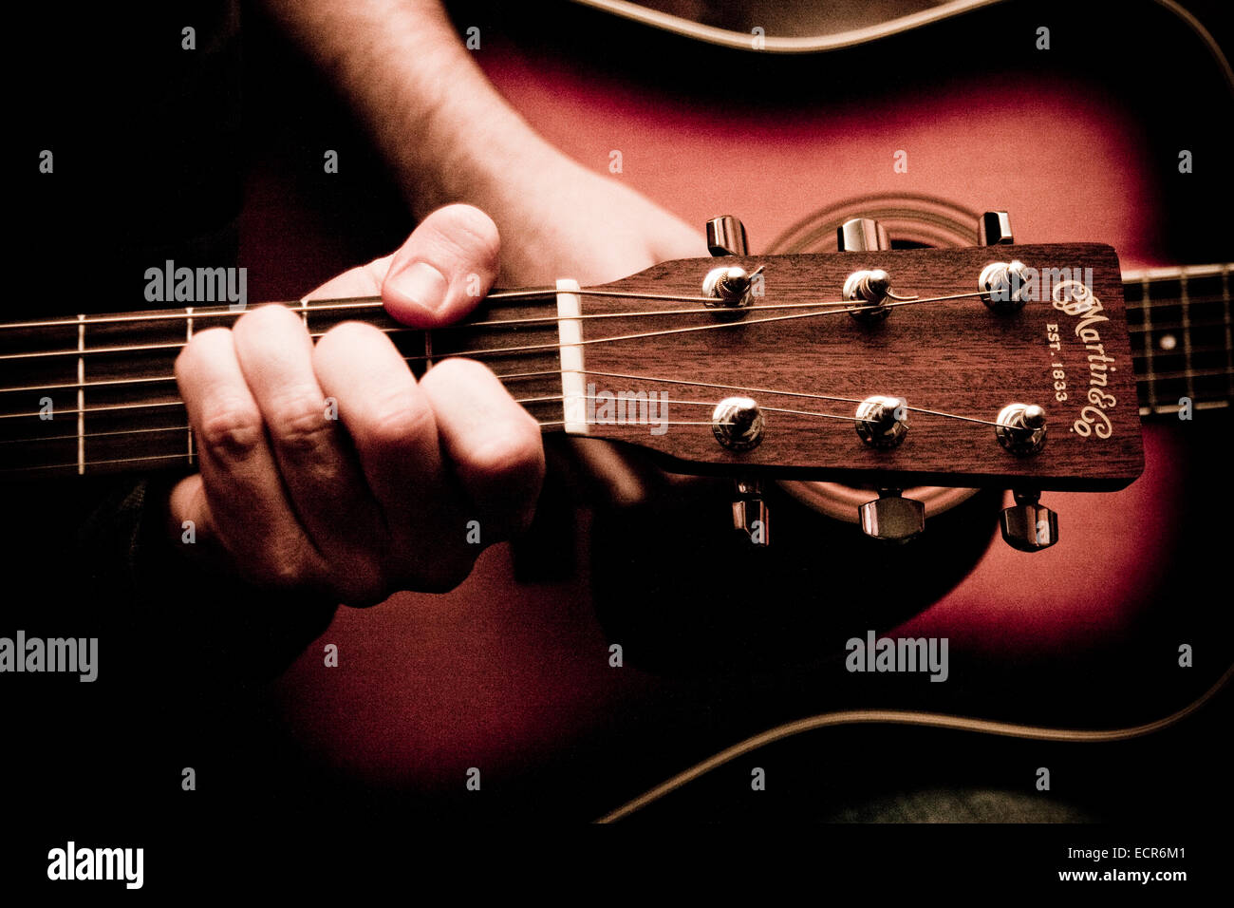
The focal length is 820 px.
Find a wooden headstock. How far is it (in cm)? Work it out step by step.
Position in the image: (870, 362)
Endpoints: (584, 362), (1131, 372)
Size in pixels = √((1131 − 584)² + (372 − 362)²) = 547 px
Actual size ≈ 15.7 cm
Distance from the camera = focal length × actual size ÷ size in pixels = 820 × 15.7 ÷ 547 = 23.5 cm
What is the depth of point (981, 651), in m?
0.31
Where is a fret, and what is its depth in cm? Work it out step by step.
Position in the image: (186, 340)
Endpoints: (188, 307), (190, 466)
Size in pixels = √((190 − 188)² + (466 − 307)²) = 159 px
Actual size ≈ 4.7 cm
Distance from the camera = focal length × actual size ÷ size in pixels = 820 × 4.7 ÷ 159 = 24.2 cm
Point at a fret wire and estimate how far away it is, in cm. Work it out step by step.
Position in the image: (81, 395)
Endpoints: (81, 314), (81, 475)
Size in pixels = 475 − 314 = 161 px
Actual size ≈ 4.8 cm
Distance from the camera = focal length × actual size ÷ size in pixels = 820 × 4.8 ÷ 161 = 24.4 cm
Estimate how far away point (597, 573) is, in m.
0.31
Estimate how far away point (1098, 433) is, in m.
0.23
